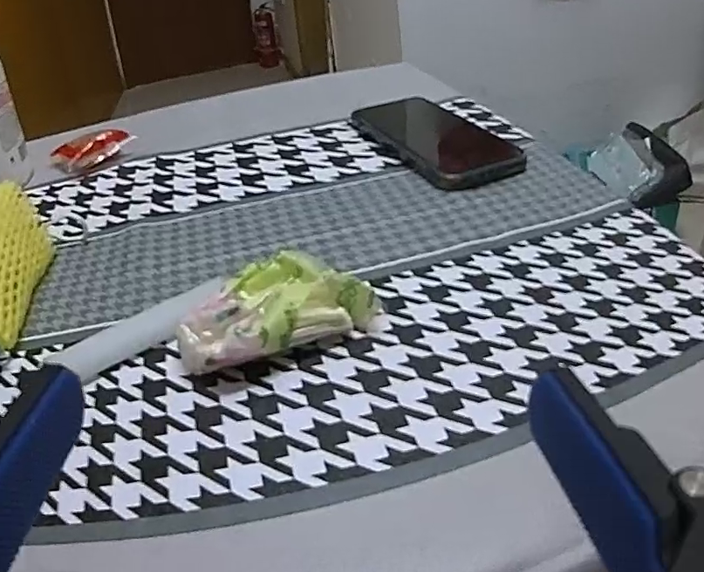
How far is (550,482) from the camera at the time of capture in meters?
0.183

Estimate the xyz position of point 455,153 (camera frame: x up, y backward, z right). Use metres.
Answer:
(0.095, -0.380, 0.077)

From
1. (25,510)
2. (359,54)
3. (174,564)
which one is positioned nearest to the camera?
(25,510)

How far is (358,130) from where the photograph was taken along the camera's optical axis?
1.526ft

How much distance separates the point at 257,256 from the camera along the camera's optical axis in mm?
318

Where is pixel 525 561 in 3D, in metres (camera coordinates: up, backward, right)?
(-0.095, -0.159, 0.060)

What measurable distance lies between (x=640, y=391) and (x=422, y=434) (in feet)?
0.325

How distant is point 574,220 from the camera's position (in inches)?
12.60

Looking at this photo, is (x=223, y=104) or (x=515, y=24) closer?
(x=223, y=104)

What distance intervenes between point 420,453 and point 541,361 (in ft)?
0.240

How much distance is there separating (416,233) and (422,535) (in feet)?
0.639

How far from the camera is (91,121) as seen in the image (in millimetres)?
2597

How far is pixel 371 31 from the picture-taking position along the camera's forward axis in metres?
1.550

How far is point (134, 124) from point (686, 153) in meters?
1.713

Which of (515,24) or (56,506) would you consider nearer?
(56,506)

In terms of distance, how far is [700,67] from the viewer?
1636 millimetres

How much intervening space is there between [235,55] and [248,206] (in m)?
3.772

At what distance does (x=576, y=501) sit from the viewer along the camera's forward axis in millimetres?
93

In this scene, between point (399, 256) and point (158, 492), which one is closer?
point (158, 492)

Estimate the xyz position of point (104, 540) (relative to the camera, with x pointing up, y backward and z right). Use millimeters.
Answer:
(-101, -172, -91)

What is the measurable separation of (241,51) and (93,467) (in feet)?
13.045

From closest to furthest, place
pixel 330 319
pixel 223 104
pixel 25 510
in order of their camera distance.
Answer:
pixel 25 510
pixel 330 319
pixel 223 104

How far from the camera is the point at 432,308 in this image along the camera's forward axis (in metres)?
0.270
